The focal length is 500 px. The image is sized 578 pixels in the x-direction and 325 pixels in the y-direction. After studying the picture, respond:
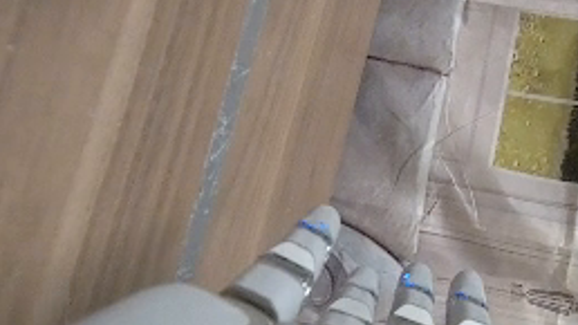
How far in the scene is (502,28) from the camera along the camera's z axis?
1.634 ft

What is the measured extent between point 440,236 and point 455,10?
0.217 meters

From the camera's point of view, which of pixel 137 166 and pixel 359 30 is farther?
pixel 359 30

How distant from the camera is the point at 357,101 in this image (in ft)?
1.757

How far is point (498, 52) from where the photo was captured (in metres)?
0.495

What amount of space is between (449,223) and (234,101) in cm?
29.8

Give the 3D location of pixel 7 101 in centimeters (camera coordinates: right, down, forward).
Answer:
(-6.5, -1.2, 15.1)

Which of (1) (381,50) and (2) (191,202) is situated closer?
(2) (191,202)

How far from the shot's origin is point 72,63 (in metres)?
0.169

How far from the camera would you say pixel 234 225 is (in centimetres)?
29.7

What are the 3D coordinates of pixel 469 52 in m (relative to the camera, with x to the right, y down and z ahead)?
(0.185, -0.106, 0.505)

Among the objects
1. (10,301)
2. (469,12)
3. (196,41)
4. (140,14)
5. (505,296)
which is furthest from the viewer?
(469,12)

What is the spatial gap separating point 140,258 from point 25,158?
68mm

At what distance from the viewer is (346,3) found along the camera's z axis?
422 mm

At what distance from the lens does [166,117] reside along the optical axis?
0.216 metres

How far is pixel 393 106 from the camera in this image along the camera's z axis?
521 mm

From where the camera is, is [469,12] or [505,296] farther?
[469,12]

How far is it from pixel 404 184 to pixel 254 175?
0.238 meters

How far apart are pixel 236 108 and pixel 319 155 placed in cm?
17.3

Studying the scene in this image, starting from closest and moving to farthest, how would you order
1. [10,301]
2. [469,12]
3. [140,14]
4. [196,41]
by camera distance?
1. [10,301]
2. [140,14]
3. [196,41]
4. [469,12]

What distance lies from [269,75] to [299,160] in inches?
3.59

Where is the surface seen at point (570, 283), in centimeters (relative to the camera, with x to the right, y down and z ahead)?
(27.6, 10.7, 43.4)

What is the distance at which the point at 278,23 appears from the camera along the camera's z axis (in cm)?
30.1
